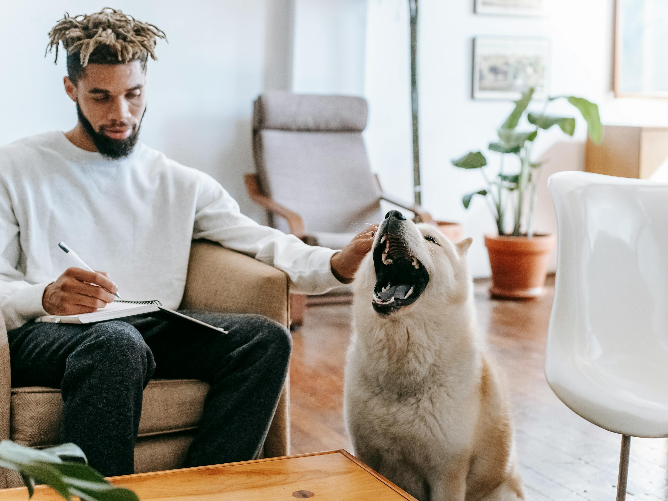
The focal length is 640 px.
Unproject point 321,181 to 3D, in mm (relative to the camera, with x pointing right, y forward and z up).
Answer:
(-70, 3696, 397)

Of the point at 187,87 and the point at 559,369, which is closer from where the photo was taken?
the point at 559,369

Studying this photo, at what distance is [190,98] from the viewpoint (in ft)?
12.0

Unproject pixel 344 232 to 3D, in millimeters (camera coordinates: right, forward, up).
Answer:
(62, 3640, 102)

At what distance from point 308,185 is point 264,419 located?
239 centimetres

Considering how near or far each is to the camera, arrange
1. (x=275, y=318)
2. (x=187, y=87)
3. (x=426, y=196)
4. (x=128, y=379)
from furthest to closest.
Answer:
(x=426, y=196), (x=187, y=87), (x=275, y=318), (x=128, y=379)

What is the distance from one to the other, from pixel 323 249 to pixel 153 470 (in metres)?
0.61

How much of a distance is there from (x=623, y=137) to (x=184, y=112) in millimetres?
2885

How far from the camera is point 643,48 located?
4.58 metres

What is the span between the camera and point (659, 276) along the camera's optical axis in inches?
54.2

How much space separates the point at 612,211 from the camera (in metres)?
1.43

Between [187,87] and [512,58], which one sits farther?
[512,58]

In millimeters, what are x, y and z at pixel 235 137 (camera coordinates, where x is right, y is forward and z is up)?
(-589, 3815, 672)

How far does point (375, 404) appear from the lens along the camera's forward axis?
1.24 m

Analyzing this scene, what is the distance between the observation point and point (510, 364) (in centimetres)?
273

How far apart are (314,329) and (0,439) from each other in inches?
86.1

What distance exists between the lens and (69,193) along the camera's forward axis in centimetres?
161

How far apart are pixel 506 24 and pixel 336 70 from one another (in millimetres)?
1264

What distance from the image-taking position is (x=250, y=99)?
3842 millimetres

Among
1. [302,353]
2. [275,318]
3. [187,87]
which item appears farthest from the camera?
[187,87]

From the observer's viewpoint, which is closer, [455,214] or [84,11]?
[84,11]

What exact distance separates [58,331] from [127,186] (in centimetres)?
48

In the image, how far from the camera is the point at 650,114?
4.76 meters
